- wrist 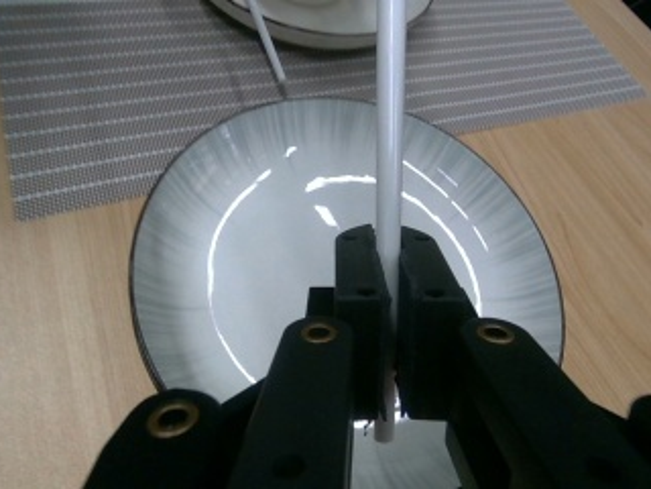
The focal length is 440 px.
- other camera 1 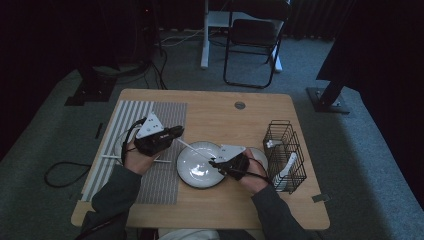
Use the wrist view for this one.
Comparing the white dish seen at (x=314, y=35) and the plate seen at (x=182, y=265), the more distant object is the white dish.
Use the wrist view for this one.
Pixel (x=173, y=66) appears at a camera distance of 264 millimetres.
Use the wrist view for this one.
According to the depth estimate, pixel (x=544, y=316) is 188 millimetres from the camera.
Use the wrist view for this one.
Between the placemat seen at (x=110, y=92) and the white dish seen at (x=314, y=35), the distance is 119 millimetres.
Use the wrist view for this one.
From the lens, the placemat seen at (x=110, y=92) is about 245 millimetres away.
